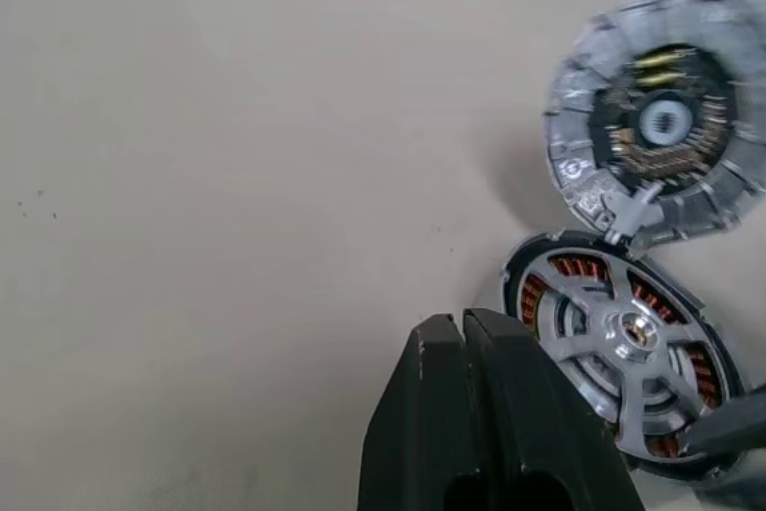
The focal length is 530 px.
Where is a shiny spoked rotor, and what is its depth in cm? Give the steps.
Position in the image: (628, 338)
Edge pixels: (542, 236), (729, 463)
Size in the image = √((729 − 542)² + (463 − 236)²) = 294 px
True size ≈ 8.6 cm
Distance = focal length × true size ÷ size in the image = 530 × 8.6 ÷ 294 = 15.5 cm
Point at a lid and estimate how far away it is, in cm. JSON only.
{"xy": [669, 115], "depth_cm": 18.1}
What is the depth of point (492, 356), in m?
0.076
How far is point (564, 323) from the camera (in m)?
0.169
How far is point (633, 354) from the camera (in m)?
0.167
